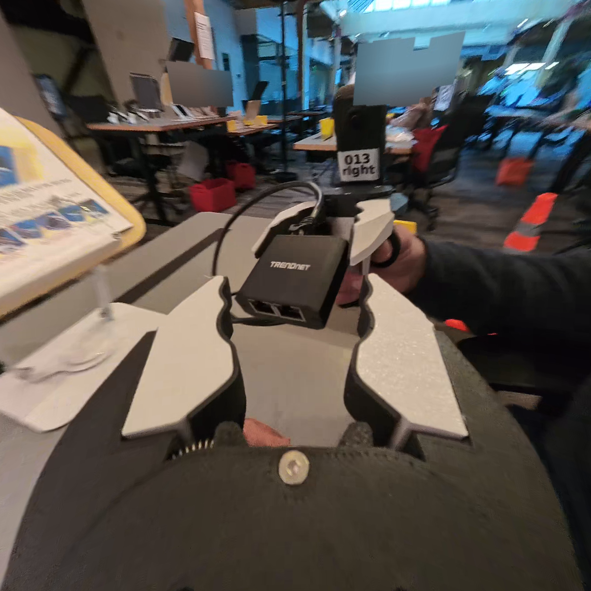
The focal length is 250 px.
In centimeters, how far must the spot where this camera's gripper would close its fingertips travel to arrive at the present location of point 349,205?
11.8

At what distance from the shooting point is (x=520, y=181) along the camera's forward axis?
3.483 meters

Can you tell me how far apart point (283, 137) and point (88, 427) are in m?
4.541

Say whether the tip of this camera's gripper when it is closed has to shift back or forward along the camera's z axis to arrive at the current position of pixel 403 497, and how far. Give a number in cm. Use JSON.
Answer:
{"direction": "back", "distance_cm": 9.8}

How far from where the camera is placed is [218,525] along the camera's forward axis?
0.137 feet

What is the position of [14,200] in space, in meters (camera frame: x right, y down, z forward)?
(-0.360, -0.122, 0.317)

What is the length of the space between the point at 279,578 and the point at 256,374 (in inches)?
14.16

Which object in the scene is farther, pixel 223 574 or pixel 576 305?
pixel 576 305

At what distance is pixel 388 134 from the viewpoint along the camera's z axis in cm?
174.1

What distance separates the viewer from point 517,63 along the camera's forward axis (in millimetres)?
4973

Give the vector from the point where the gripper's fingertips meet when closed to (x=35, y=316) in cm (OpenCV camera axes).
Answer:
(-51.6, 5.2, 34.9)

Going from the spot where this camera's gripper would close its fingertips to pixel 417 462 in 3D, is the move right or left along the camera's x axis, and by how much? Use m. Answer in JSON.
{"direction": "right", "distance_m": 0.024}

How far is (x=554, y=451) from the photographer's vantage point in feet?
0.845

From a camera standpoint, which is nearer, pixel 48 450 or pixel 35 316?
pixel 48 450

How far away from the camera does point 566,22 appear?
4.592m

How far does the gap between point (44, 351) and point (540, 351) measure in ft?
2.447

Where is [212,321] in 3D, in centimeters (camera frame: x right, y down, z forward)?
(-3.1, 1.0, 9.3)

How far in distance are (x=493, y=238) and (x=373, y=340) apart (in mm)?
2870

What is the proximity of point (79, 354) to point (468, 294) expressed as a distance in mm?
576

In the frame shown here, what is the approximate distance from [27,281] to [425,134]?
8.557ft

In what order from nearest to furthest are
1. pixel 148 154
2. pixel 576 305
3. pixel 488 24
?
pixel 576 305
pixel 148 154
pixel 488 24

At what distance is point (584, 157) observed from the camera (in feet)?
9.194

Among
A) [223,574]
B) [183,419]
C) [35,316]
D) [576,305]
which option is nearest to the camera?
[223,574]

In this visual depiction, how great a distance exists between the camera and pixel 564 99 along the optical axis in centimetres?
332.6

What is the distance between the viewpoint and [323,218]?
208 mm

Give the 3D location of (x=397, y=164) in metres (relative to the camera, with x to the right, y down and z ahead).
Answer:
(0.944, -1.214, 2.293)

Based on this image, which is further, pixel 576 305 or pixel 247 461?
pixel 576 305
